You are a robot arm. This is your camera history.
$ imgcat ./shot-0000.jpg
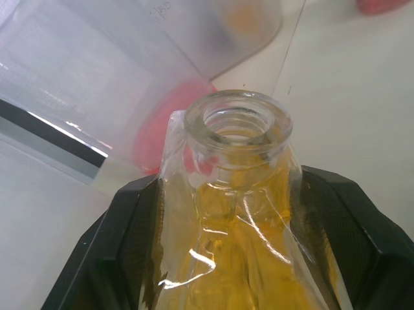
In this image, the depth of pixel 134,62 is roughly 25 cm.
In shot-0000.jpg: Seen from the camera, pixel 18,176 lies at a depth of 23 cm.
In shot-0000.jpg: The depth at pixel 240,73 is 39 cm.
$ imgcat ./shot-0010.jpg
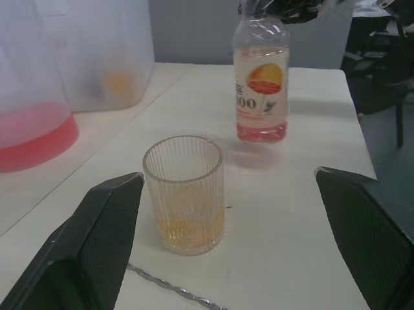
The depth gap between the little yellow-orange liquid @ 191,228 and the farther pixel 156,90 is 38 cm.
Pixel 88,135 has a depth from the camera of 44 cm.
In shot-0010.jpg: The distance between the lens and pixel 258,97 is 29 cm.
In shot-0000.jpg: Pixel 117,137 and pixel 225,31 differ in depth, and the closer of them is pixel 117,137.
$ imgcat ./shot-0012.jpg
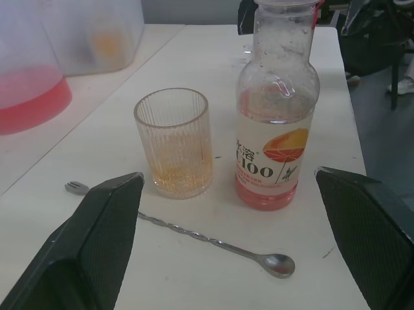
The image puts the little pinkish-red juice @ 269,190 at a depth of 24 cm.
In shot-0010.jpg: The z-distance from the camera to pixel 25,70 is 33 cm.
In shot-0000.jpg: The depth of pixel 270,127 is 9 cm.
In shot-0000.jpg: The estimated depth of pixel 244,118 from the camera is 10 cm.
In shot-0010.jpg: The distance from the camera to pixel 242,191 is 31 cm.
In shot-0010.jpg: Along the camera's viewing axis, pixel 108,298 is 7 cm out.
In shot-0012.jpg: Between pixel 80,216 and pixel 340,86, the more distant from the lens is pixel 340,86.
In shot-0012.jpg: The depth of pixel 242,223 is 24 cm.
